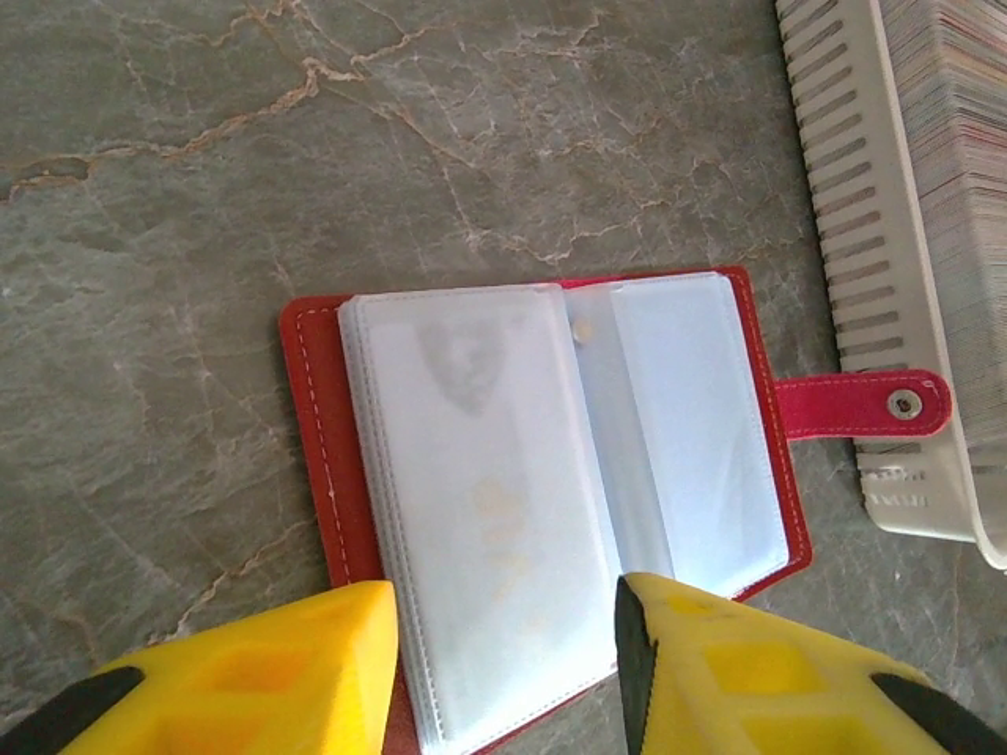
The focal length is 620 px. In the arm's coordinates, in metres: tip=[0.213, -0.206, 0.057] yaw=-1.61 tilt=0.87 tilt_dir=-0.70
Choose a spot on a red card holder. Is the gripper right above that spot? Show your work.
Red card holder: at (798, 408)
Going straight down, the gripper lands at: (398, 584)
Offset right in the image ~ 0.150 m
Offset up in the image ~ 0.047 m
Image right, in the arm's axes = (cos(yaw), sin(yaw)) = (cos(-1.61), sin(-1.61)) = (-0.039, -0.999)
Image up, in the arm's axes = (-sin(yaw), cos(yaw)) = (0.999, -0.039)
Move = offset right * image right + offset up * image up = 0.150 * (-0.039, -0.999) + 0.047 * (0.999, -0.039) = (0.041, -0.152) m
New position = tip + move = (0.213, -0.206) + (0.041, -0.152) = (0.254, -0.358) m
Length of the move = sqrt(0.041**2 + (-0.152)**2) = 0.157 m
Lined up (within 0.02 m)? 0.157 >= 0.02, so no
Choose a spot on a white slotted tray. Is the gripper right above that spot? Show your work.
White slotted tray: at (918, 480)
Going straight down, the gripper lands at: (398, 584)
Offset right in the image ~ 0.199 m
Offset up in the image ~ 0.022 m
Image right, in the arm's axes = (cos(yaw), sin(yaw)) = (cos(-1.61), sin(-1.61)) = (-0.039, -0.999)
Image up, in the arm's axes = (-sin(yaw), cos(yaw)) = (0.999, -0.039)
Move = offset right * image right + offset up * image up = 0.199 * (-0.039, -0.999) + 0.022 * (0.999, -0.039) = (0.014, -0.200) m
New position = tip + move = (0.213, -0.206) + (0.014, -0.200) = (0.227, -0.406) m
Length of the move = sqrt(0.014**2 + (-0.200)**2) = 0.200 m
Lined up (within 0.02 m)? 0.200 >= 0.02, so no
